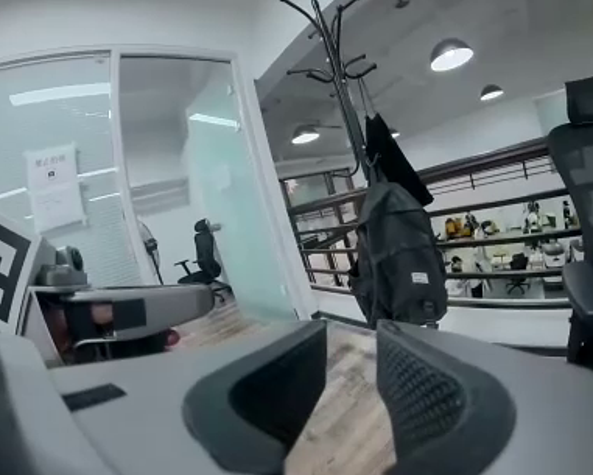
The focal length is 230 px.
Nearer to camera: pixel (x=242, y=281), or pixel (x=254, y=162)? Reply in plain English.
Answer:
Going with pixel (x=254, y=162).
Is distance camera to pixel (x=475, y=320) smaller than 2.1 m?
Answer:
Yes
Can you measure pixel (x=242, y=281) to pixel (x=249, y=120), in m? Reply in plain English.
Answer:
I'd say 1.59 m.
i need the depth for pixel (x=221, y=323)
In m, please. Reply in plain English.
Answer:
2.77 m from the camera.
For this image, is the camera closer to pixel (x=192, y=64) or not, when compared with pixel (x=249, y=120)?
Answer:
No
